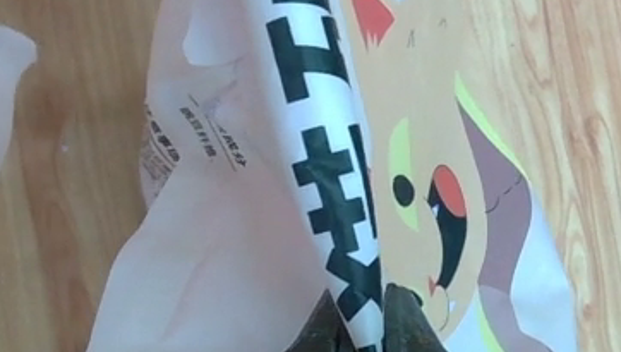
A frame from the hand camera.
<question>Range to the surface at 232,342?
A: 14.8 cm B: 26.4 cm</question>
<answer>A: 14.8 cm</answer>
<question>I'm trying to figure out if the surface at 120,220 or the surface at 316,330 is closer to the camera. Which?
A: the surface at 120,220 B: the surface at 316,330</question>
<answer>B: the surface at 316,330</answer>
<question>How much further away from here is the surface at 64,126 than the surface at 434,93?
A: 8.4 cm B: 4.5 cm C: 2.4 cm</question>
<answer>A: 8.4 cm</answer>
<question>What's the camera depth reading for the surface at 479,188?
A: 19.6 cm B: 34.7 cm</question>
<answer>A: 19.6 cm</answer>
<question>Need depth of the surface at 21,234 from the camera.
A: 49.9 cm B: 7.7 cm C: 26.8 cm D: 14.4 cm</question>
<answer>C: 26.8 cm</answer>
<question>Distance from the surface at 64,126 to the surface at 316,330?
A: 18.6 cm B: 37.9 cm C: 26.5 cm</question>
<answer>A: 18.6 cm</answer>
